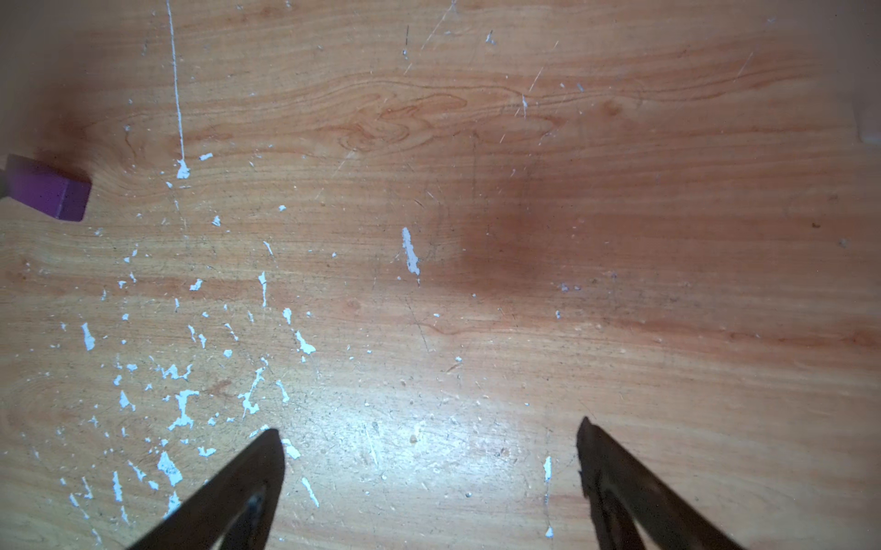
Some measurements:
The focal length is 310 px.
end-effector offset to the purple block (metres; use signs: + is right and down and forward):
[-0.273, -0.031, 0.162]
